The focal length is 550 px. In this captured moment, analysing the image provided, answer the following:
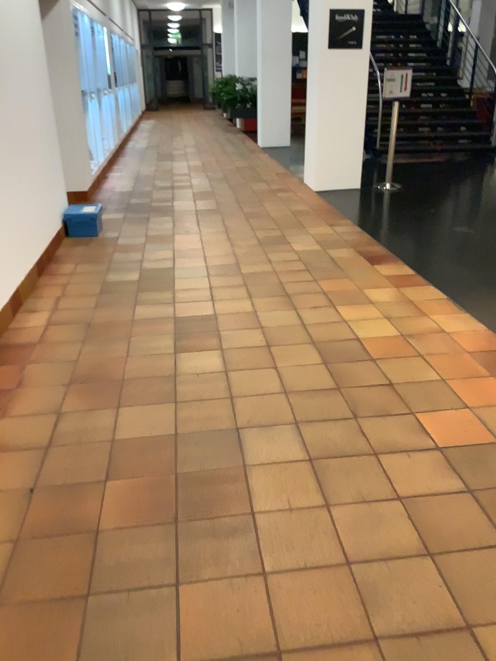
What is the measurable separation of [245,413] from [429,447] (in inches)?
30.1

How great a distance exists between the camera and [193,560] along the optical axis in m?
1.66

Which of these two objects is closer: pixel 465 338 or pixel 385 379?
pixel 385 379

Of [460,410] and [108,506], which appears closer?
[108,506]

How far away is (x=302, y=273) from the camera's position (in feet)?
13.4

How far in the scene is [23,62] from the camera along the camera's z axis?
13.0ft

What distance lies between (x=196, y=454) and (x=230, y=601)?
685 millimetres

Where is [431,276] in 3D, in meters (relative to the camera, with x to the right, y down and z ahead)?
(1.34, -0.34, 4.01)

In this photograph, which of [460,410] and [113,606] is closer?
[113,606]

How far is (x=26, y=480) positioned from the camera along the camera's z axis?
2.02 meters

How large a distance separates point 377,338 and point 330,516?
55.8 inches

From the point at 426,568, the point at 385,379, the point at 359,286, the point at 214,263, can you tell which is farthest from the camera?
the point at 214,263

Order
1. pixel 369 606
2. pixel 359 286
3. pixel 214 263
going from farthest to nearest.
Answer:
pixel 214 263 > pixel 359 286 > pixel 369 606

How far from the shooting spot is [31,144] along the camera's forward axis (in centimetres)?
412

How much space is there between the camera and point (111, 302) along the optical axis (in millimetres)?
3617

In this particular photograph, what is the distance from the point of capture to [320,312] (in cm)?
340

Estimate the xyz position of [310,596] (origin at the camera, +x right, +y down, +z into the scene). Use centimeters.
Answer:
(18, 76, 154)

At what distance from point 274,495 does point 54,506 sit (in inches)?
29.7

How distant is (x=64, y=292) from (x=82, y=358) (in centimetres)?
108

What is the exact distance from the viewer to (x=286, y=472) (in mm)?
2023

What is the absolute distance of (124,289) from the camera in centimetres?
384

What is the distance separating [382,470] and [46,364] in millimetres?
1768

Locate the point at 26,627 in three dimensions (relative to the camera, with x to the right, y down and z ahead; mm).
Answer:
(-585, 805, 1460)
